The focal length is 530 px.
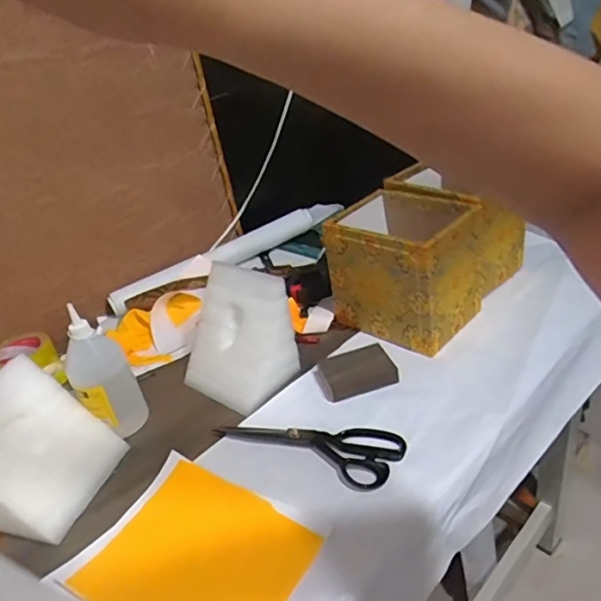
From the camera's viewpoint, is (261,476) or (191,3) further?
(261,476)

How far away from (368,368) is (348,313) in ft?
0.46

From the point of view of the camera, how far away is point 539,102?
0.26m

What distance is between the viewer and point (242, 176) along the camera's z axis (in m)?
1.15

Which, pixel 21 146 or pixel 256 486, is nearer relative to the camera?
pixel 256 486

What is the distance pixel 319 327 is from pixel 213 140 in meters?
0.47

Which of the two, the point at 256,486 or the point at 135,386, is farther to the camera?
the point at 135,386

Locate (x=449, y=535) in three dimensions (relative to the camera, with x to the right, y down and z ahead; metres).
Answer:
(0.165, 0.261, 0.589)

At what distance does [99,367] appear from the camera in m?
0.69

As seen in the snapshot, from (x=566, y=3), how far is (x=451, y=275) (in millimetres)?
1286

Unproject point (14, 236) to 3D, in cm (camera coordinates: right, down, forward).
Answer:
(-48.8, -10.9, 90.5)

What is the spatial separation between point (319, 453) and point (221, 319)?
25.6 cm

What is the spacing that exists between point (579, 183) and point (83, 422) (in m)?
0.64

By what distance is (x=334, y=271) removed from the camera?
2.750ft

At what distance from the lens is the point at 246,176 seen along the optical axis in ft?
3.77

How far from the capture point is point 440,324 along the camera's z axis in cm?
76.7

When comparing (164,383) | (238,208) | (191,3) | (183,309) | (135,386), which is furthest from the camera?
(238,208)

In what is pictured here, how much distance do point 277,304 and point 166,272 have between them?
39.3cm

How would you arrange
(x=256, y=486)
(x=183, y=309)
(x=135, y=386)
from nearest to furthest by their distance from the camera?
(x=256, y=486), (x=135, y=386), (x=183, y=309)

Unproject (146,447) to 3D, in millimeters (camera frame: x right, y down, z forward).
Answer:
(-206, 197, 713)

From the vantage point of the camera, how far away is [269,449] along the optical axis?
66.6 centimetres

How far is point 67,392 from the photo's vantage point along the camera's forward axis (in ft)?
2.28

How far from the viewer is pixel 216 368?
780 mm
